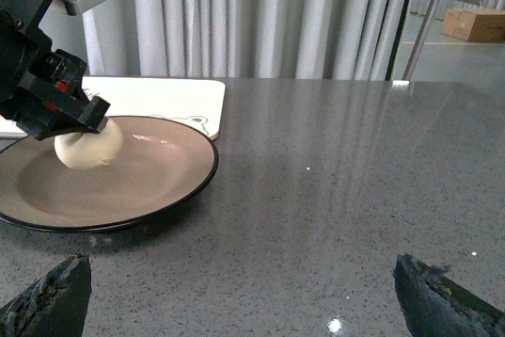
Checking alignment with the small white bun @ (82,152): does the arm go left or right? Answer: Left.
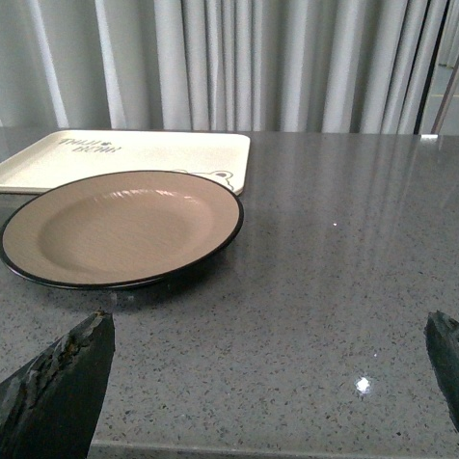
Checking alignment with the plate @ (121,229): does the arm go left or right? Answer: Left.
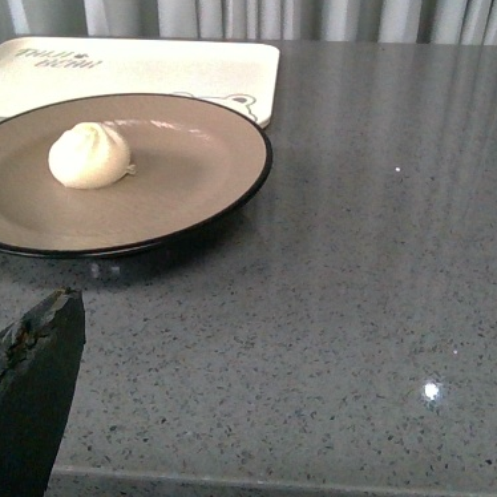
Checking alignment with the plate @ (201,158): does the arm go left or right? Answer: Left.
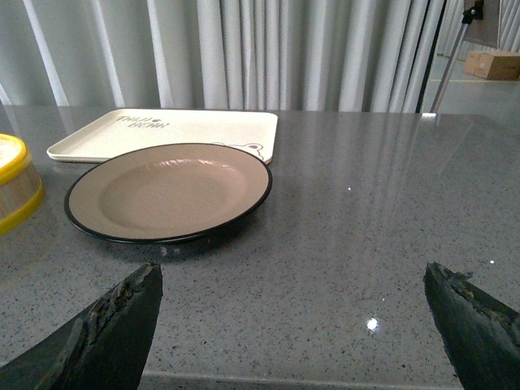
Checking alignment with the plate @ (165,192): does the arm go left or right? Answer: Left.
